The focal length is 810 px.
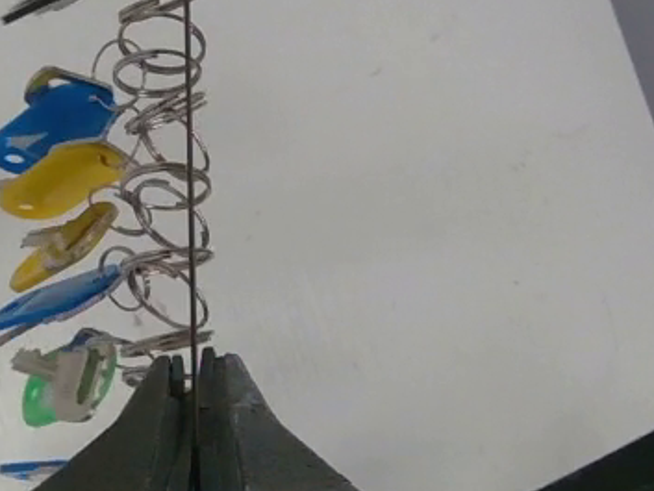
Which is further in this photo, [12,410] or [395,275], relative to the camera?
[395,275]

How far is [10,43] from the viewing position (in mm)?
405

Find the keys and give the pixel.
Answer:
[58,182]

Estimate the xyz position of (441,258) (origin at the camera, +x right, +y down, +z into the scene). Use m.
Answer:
(0.073, 0.009, 0.541)

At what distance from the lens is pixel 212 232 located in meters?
0.448

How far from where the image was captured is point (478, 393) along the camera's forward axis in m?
0.533

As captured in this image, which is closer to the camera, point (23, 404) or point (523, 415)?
point (23, 404)

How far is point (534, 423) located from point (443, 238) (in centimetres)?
13.8

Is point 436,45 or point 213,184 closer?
point 213,184

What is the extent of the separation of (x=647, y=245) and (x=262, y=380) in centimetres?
36.8

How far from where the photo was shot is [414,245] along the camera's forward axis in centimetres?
52.9

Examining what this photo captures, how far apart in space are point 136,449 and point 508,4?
607 millimetres

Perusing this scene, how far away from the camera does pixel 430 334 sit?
0.521m

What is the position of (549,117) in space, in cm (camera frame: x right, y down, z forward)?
(16.4, -9.6, 63.6)

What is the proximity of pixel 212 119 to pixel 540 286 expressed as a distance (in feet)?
0.873

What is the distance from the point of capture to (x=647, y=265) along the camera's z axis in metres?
0.661

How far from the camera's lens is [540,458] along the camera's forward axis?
551 millimetres

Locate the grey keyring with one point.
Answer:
[188, 97]

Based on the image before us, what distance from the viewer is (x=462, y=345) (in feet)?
1.751
